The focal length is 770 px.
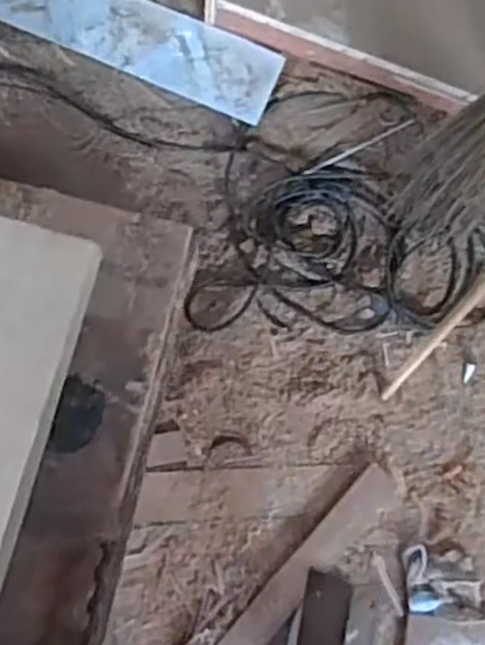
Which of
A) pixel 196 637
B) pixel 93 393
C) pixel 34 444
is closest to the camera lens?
pixel 34 444

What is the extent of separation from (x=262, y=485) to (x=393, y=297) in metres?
0.400

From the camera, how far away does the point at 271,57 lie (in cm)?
141.9

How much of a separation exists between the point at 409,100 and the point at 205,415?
0.694m

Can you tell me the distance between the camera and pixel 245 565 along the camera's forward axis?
4.289ft

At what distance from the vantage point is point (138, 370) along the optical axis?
21.25 inches

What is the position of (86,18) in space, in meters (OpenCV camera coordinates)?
(-0.298, -0.583, 1.435)

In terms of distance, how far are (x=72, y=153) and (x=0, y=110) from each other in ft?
0.520

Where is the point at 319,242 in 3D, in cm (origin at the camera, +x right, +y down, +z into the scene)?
(13.9, -14.5, 138.2)

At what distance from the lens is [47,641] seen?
0.518 m

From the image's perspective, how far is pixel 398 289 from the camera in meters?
1.369

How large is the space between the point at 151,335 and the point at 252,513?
2.740ft

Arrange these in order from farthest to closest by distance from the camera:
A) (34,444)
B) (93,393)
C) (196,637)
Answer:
(196,637), (93,393), (34,444)

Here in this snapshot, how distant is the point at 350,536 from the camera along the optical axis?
1325 millimetres

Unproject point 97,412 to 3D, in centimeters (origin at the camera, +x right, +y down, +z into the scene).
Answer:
(-10.0, 6.2, 53.5)

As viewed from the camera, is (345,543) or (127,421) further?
(345,543)

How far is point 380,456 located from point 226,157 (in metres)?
0.601

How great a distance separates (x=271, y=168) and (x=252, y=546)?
66.9 centimetres

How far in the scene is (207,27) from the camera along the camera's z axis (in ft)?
4.687

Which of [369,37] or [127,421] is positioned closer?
[127,421]

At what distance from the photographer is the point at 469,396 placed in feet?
4.450

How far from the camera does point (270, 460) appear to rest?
4.351ft

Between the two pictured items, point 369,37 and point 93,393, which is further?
point 369,37
